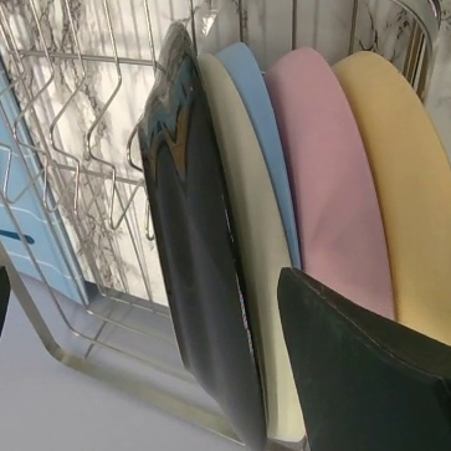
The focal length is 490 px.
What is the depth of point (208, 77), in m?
0.182
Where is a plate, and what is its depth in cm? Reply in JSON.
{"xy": [256, 215], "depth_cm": 16.3}
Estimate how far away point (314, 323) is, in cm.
11.5
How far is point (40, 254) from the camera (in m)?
0.584
